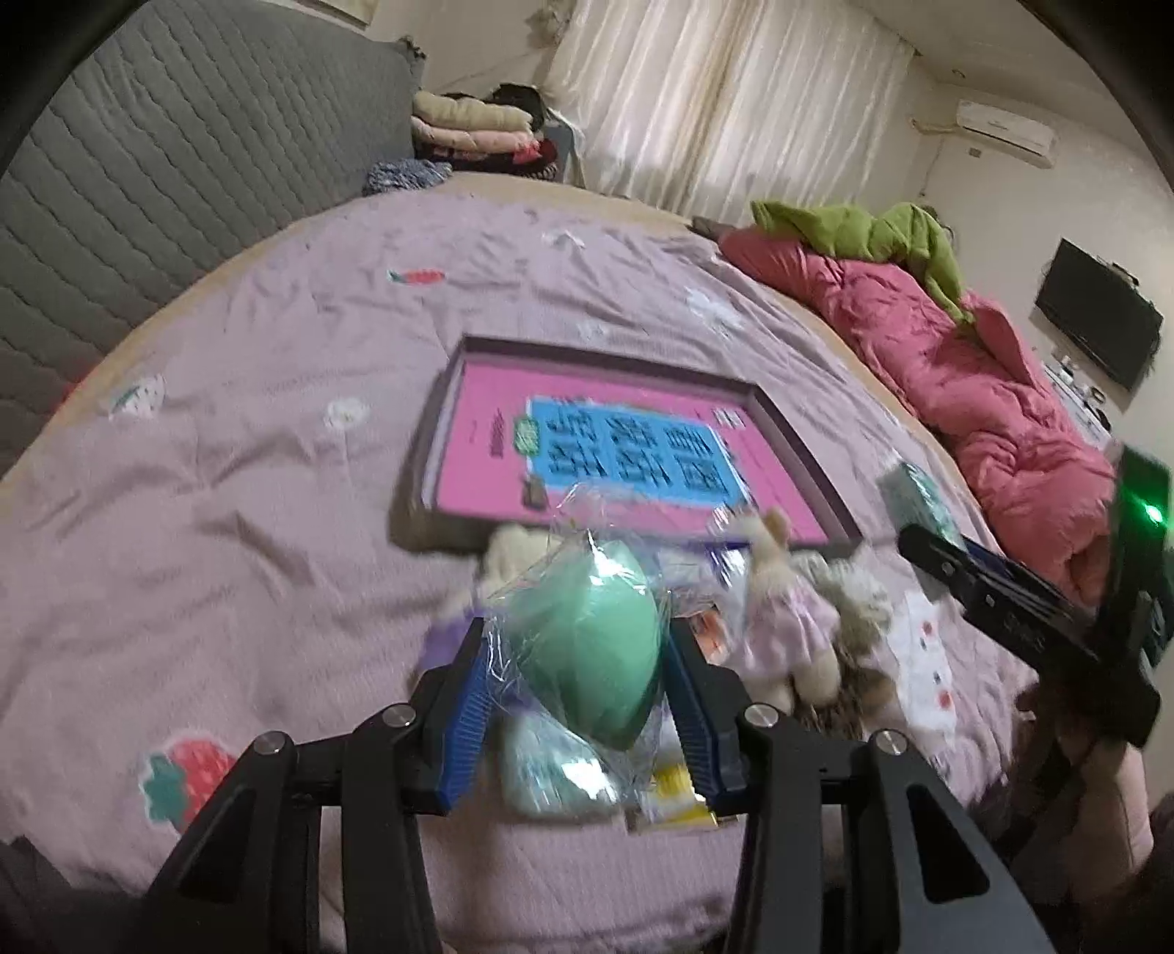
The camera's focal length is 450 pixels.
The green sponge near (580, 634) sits 10.3 centimetres from the camera.
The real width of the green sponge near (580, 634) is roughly 3.7 centimetres.
